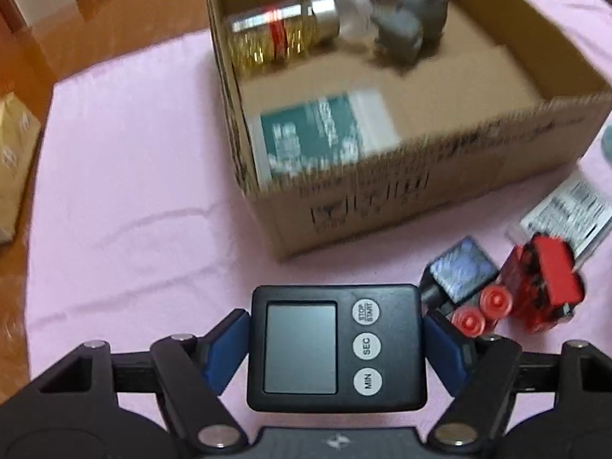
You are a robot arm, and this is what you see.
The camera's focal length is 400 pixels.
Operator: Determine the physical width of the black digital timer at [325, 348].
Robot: ~57 millimetres
